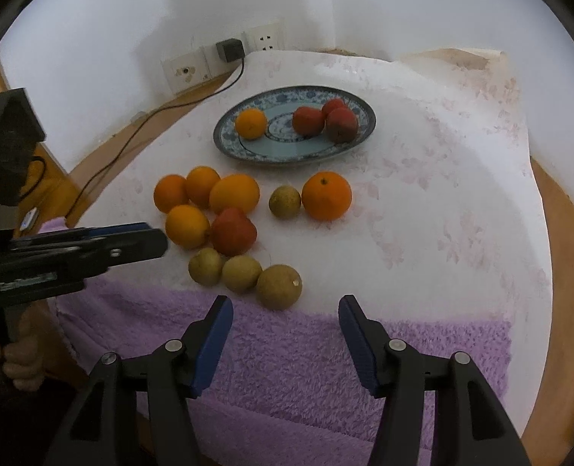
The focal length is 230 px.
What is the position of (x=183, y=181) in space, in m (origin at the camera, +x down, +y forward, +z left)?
(-0.045, 0.186, 0.090)

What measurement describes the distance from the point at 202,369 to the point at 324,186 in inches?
5.05

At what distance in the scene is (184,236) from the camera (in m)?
0.160

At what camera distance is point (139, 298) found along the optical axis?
0.143m

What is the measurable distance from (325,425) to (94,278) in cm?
21.8

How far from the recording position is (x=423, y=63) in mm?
283

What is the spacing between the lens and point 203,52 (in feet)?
1.170

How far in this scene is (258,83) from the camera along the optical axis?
13.69 inches

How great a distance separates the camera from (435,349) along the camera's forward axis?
10.1 cm

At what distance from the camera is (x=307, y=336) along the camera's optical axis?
0.397ft

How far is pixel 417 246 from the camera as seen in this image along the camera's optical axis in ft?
0.481

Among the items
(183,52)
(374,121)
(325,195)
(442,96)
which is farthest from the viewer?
(183,52)

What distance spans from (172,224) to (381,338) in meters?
0.156

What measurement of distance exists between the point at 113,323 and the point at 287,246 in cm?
14.8

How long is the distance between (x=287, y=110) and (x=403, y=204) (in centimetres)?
18.7

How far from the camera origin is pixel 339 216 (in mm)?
161

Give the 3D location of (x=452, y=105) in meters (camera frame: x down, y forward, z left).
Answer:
(-0.202, 0.254, -0.258)

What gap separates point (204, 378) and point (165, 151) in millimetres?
296

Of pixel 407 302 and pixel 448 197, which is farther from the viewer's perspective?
pixel 448 197

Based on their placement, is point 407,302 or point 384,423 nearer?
point 384,423

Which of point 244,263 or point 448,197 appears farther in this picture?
point 448,197

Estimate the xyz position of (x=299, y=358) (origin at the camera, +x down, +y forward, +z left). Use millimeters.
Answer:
(69, 114, -7)

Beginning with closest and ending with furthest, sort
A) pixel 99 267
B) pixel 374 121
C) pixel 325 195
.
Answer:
pixel 99 267 → pixel 325 195 → pixel 374 121
